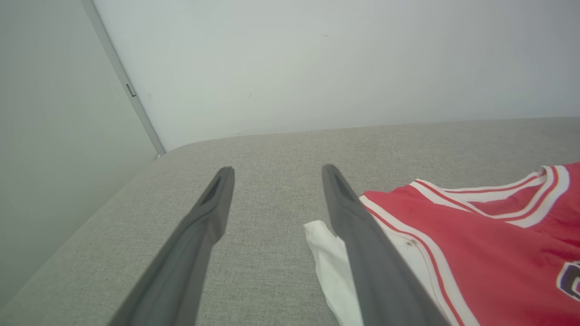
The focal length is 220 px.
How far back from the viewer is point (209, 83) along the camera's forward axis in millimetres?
598

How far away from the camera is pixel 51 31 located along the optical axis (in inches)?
16.74

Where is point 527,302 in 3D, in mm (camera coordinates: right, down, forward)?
(159, 98, 134)

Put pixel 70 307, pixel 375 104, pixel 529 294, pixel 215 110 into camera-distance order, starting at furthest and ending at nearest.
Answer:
1. pixel 215 110
2. pixel 375 104
3. pixel 70 307
4. pixel 529 294

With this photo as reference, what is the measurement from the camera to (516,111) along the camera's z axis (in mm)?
523

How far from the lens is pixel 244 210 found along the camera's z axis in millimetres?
265

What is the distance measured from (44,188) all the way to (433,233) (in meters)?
0.642

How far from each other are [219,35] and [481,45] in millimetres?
599

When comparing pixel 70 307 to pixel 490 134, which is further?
pixel 490 134

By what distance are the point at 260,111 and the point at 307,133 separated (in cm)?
22.7

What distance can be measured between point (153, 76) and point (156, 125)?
15.9 cm

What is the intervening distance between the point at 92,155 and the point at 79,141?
0.044m

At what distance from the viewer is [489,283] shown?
14.8 cm

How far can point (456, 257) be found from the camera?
0.166 meters

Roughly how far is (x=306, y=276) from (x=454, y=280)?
111 millimetres

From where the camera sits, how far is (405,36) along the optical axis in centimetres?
48.1

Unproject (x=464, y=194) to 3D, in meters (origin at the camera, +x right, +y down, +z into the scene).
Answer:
(0.189, 0.041, 0.233)

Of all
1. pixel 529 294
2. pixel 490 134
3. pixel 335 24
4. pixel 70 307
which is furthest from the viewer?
pixel 335 24

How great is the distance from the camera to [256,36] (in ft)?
1.711

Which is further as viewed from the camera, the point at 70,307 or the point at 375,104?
the point at 375,104

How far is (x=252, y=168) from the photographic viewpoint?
0.343m

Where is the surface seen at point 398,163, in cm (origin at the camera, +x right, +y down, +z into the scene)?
(14.9, 1.0, 29.9)

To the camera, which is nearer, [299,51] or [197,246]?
[197,246]
